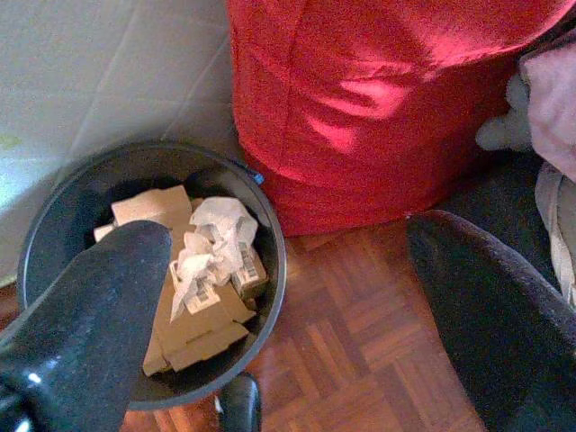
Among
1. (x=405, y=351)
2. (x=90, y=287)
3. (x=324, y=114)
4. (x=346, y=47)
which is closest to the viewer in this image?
(x=90, y=287)

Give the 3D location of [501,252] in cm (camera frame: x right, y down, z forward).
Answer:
(4.3, 0.8, 7.3)

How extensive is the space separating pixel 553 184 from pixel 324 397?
1.545 ft

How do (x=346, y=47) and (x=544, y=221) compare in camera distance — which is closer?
(x=346, y=47)

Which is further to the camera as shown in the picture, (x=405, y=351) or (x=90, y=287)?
(x=405, y=351)

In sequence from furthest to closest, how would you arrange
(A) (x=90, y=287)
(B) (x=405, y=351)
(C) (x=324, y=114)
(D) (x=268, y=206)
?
1. (B) (x=405, y=351)
2. (D) (x=268, y=206)
3. (C) (x=324, y=114)
4. (A) (x=90, y=287)

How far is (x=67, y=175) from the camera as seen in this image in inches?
17.87

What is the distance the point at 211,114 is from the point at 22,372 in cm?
49.1

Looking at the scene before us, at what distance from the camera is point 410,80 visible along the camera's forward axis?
277mm

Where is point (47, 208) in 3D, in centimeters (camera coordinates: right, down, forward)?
(-28.1, -0.5, 42.4)

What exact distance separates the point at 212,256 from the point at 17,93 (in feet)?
0.965

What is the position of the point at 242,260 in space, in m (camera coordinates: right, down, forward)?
(-0.063, 0.067, 0.507)

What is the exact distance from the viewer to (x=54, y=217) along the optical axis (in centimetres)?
43.6

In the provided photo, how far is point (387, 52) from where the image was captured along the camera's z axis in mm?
230

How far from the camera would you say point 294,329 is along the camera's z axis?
0.645 m

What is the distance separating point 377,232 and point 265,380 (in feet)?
1.089

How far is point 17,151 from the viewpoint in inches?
14.45

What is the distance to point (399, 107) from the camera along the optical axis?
315mm

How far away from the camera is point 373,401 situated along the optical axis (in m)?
0.621

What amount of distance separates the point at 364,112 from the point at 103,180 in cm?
35.0

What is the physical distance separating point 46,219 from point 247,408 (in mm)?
405

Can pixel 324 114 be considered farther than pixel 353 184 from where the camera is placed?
No

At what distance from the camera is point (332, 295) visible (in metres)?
0.664
